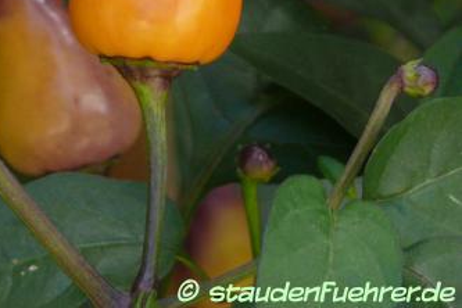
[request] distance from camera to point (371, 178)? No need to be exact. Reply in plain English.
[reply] Point (371, 178) appears at a camera distance of 0.24 m.
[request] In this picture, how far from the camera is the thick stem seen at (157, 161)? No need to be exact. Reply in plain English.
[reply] By my estimate, the thick stem seen at (157, 161) is 0.23 m from the camera.
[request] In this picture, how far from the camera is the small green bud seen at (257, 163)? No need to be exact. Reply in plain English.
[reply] The small green bud seen at (257, 163) sits 0.25 m from the camera.
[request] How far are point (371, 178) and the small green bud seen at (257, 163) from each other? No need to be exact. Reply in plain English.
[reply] Point (371, 178) and the small green bud seen at (257, 163) sit about 0.02 m from each other.
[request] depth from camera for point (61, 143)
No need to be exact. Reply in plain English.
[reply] In camera coordinates, point (61, 143) has a depth of 0.26 m.
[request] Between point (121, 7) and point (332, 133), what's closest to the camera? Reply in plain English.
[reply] Looking at point (121, 7) and point (332, 133), the camera sits closer to point (121, 7).
